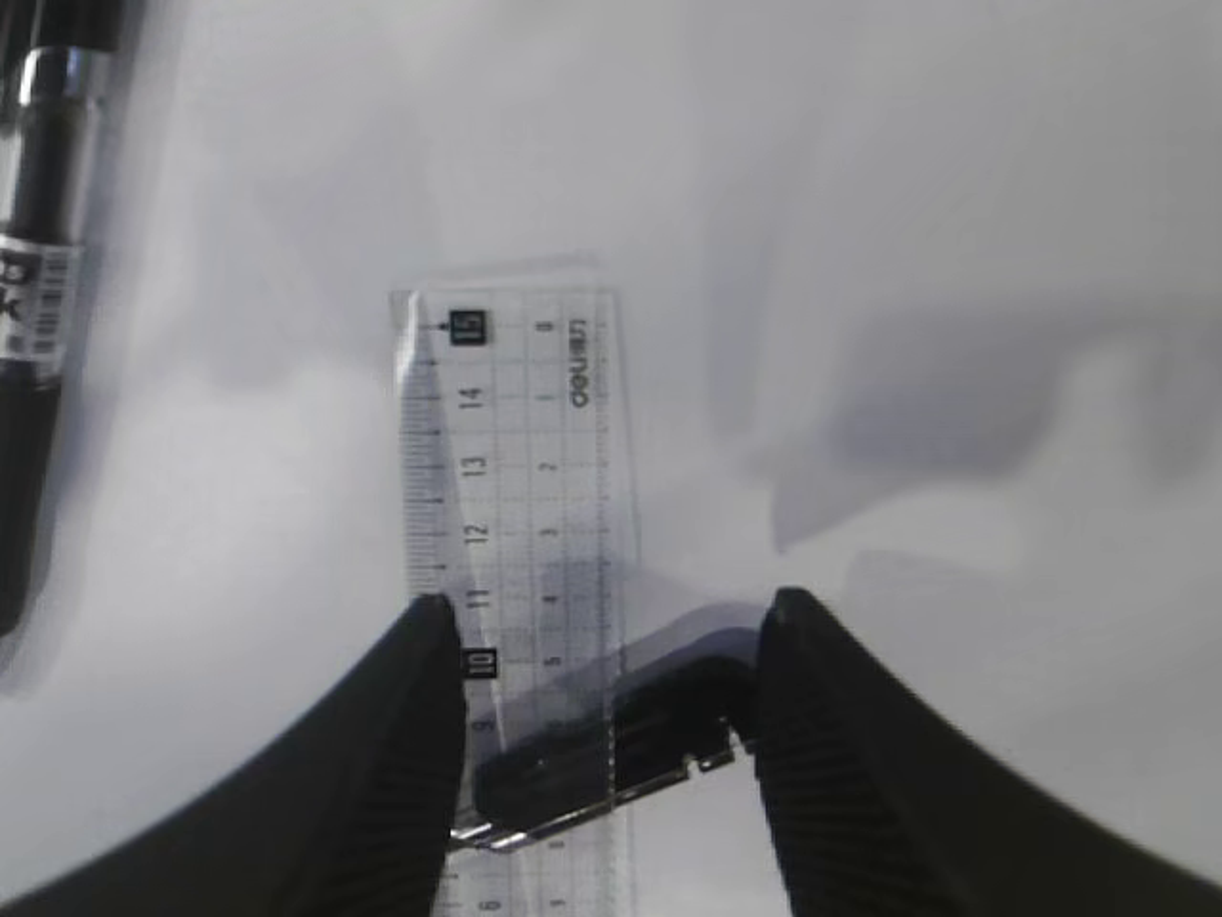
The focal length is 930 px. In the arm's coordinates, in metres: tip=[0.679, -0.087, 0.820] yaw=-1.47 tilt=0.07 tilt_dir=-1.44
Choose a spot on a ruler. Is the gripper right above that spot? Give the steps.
Ruler: at (510, 516)
Going straight down, the gripper lands at: (592, 522)
Offset right in the image ~ -0.012 m
Offset up in the image ~ 0.001 m
Image right, in the arm's axes = (cos(yaw), sin(yaw)) = (cos(-1.47), sin(-1.47)) = (0.101, -0.995)
Image up, in the arm's axes = (-sin(yaw), cos(yaw)) = (0.995, 0.101)
Move = offset right * image right + offset up * image up = -0.012 * (0.101, -0.995) + 0.001 * (0.995, 0.101) = (0.000, 0.012) m
New position = tip + move = (0.679, -0.087) + (0.000, 0.012) = (0.679, -0.075) m
Distance to move = sqrt(0.000**2 + 0.012**2) = 0.012 m
Lined up (within 0.02 m)? 0.012 < 0.02, so yes
